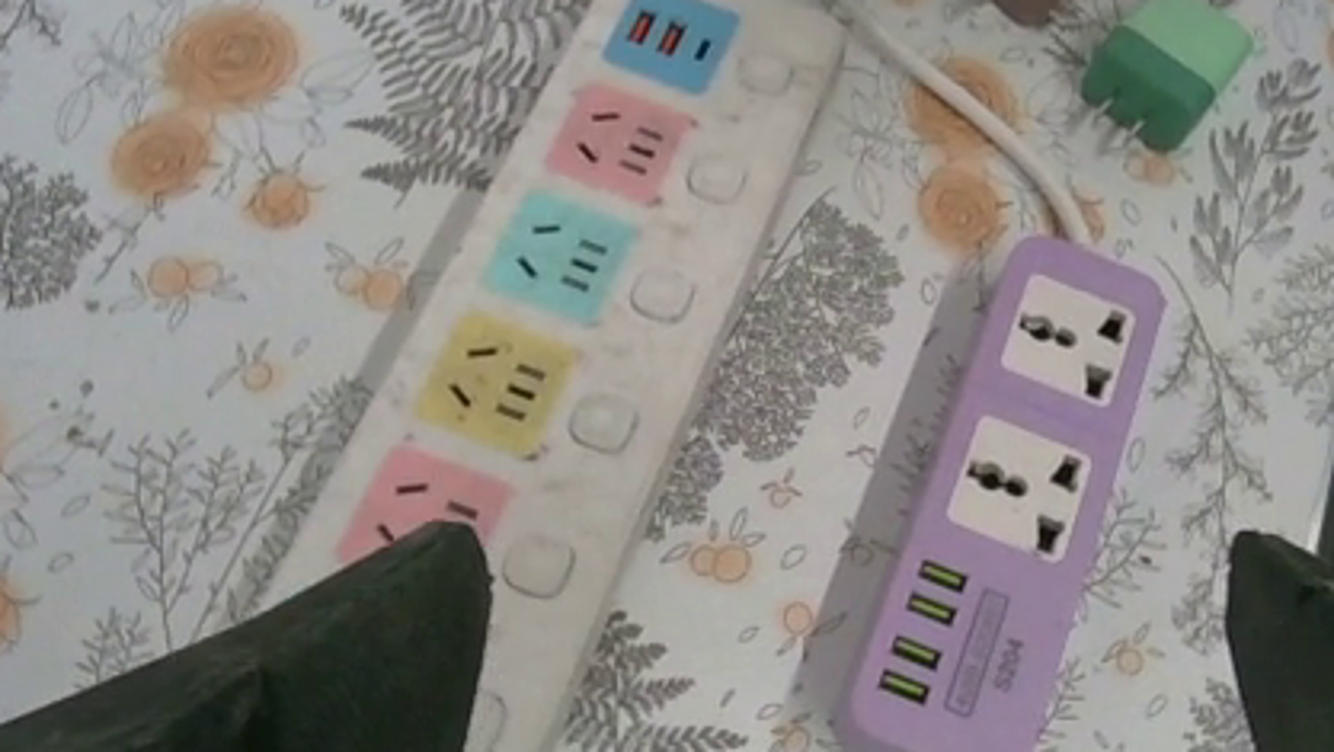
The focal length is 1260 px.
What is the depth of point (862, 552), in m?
0.36
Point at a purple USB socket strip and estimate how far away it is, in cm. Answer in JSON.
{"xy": [951, 689], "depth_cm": 32.1}
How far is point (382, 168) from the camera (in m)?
0.39
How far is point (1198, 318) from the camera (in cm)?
41.0
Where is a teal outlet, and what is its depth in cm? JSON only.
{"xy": [558, 257], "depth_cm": 35.2}
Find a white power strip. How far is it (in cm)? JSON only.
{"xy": [529, 411], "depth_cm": 33.4}
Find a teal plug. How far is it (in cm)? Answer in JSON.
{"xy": [1178, 49], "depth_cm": 41.8}
